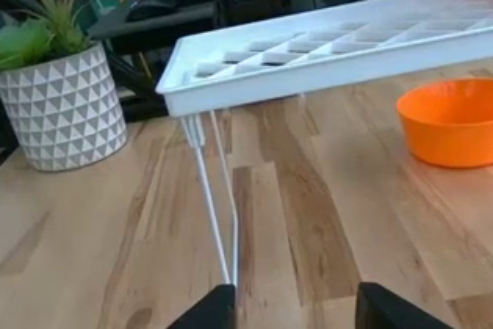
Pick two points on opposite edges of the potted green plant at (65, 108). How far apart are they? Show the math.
Physical span: about 17.9 cm
Edges: (22, 22), (92, 162)
Span in pixels = sqrt((92 - 22)^2 + (162 - 22)^2) = 157 px
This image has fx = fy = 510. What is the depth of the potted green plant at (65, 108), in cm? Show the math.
Distance from the camera = focal length * physical span / span in pixels = 510 * 17.9 / 157 = 58.1 cm
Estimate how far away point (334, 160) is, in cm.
50.8
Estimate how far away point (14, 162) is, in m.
0.682
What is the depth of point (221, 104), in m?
0.256
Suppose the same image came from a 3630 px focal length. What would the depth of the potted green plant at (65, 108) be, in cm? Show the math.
Distance from the camera = focal length * physical span / span in pixels = 3630 * 17.9 / 157 = 413.9 cm
